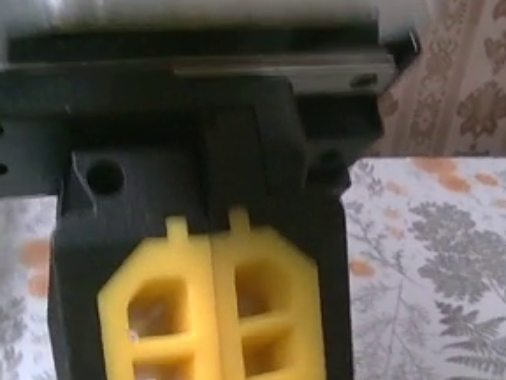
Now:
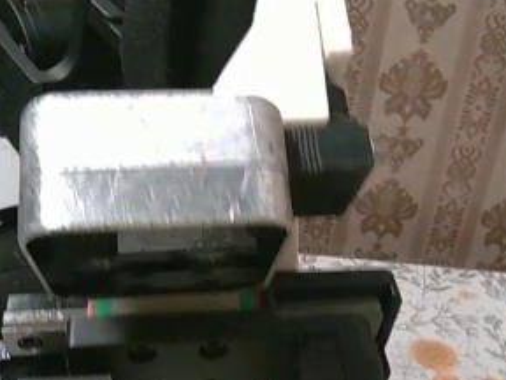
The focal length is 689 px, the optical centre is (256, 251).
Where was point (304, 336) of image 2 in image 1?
moved
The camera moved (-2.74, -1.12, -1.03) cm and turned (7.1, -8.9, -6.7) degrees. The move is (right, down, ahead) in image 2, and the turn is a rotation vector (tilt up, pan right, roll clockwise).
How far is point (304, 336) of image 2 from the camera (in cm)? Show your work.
In image 1: it moved, so can't triangulate
Depth by eye ≈ 15.9 cm
